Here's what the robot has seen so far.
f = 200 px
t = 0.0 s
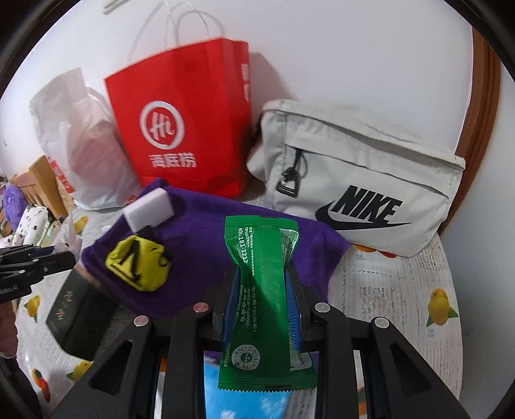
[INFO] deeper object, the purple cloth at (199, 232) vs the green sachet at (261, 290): The purple cloth.
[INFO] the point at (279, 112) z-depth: 23.1 cm.
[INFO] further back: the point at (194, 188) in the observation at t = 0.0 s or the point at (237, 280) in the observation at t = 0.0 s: The point at (194, 188) in the observation at t = 0.0 s.
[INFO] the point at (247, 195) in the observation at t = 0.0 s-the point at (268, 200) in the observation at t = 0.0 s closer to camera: The point at (268, 200) in the observation at t = 0.0 s.
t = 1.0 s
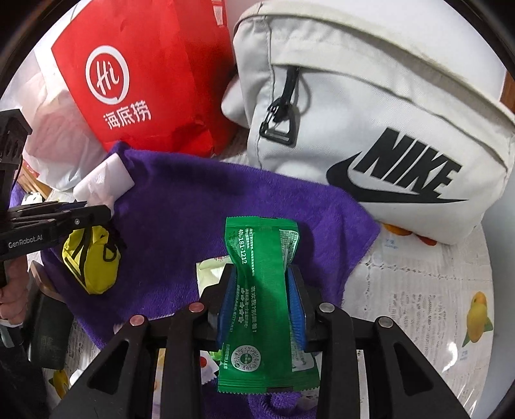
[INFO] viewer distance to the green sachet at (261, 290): 10.9 cm.
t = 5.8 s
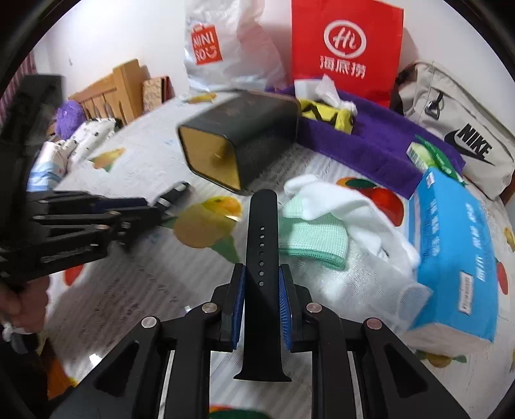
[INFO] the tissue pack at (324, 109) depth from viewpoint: 27.0 cm.
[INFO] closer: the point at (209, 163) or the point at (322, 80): The point at (209, 163).
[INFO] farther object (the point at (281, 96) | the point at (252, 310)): The point at (281, 96).
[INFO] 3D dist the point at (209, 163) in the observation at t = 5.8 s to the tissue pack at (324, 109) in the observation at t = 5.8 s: 21.2 cm.
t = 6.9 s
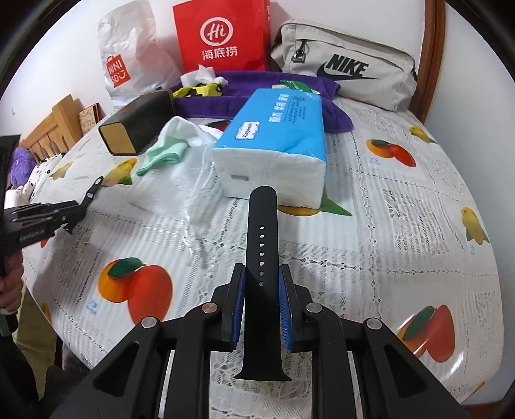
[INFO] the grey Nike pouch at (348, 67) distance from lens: 30.7 cm.
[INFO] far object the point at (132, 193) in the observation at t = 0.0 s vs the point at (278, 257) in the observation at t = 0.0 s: The point at (132, 193) in the observation at t = 0.0 s.
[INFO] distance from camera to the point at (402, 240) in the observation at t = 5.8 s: 10.2 cm.
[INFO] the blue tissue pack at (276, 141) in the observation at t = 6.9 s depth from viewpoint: 13.8 cm.
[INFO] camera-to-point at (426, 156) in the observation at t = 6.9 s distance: 23.4 cm.
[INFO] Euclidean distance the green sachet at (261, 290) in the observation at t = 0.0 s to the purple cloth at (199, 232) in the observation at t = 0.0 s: 21.9 cm.
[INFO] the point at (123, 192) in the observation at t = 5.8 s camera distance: 19.5 cm.
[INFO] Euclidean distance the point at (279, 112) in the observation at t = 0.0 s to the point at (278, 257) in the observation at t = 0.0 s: 19.6 cm.
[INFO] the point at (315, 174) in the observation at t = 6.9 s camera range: 14.1 cm.
